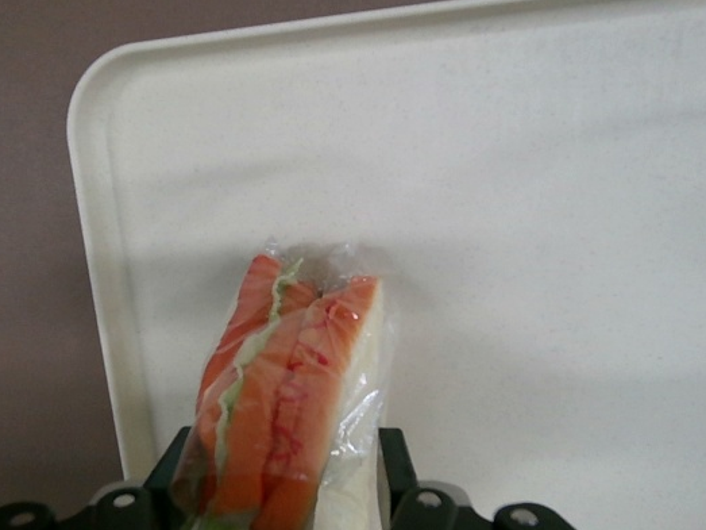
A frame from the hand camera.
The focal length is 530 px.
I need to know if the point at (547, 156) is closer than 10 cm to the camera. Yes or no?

No

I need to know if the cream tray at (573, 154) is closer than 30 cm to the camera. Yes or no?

Yes

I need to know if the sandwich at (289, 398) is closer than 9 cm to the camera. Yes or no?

No

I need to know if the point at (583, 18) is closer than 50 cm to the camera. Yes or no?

Yes

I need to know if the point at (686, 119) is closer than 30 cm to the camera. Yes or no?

Yes

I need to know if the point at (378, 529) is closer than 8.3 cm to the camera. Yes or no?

No

